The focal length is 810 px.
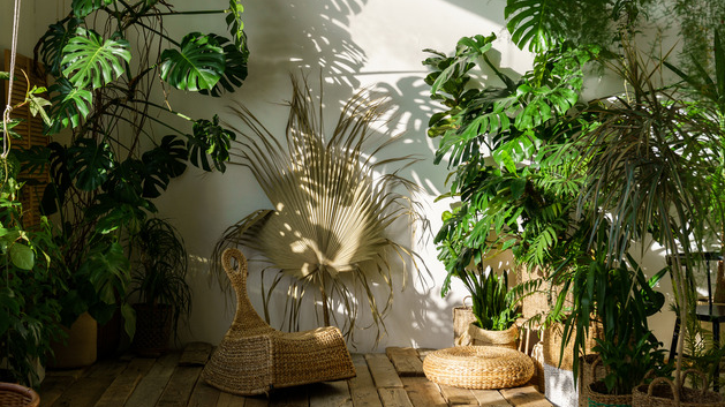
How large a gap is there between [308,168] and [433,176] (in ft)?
2.48

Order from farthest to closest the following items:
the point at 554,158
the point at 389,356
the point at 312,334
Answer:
1. the point at 389,356
2. the point at 312,334
3. the point at 554,158

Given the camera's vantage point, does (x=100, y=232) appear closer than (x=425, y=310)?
Yes

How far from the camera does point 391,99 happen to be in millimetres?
4815

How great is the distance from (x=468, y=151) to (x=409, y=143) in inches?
37.0

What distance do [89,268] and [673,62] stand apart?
3.35 meters

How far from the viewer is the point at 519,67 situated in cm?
485

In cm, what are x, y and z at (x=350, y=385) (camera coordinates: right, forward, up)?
(-6, 407, -91)

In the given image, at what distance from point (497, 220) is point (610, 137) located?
0.96 metres

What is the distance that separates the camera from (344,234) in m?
4.67

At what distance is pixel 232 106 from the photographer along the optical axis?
4757mm

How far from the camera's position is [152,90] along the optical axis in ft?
15.5

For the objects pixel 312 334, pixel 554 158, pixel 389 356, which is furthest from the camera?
pixel 389 356

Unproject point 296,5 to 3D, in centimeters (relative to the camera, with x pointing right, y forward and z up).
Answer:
(-39, 474, 117)

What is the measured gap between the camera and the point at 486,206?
3885 millimetres

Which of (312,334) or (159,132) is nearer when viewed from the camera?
(312,334)

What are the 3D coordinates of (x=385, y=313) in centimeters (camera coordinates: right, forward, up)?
(14, 485, -65)

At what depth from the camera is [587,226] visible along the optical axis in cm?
335

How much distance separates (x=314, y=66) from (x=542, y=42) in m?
1.34

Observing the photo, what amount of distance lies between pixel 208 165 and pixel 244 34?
910 millimetres

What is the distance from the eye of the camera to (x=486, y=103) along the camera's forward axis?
3941mm

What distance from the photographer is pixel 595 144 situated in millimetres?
2916

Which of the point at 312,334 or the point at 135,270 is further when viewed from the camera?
the point at 135,270
